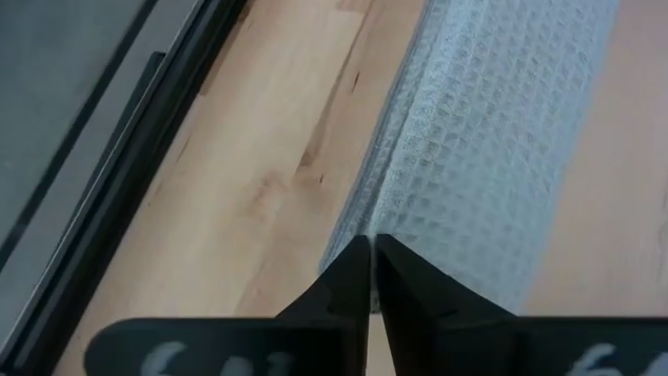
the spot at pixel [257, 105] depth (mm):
223
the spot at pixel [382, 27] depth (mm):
217
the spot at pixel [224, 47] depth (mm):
246
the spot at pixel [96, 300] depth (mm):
209
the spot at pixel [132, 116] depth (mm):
219
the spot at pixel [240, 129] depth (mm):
221
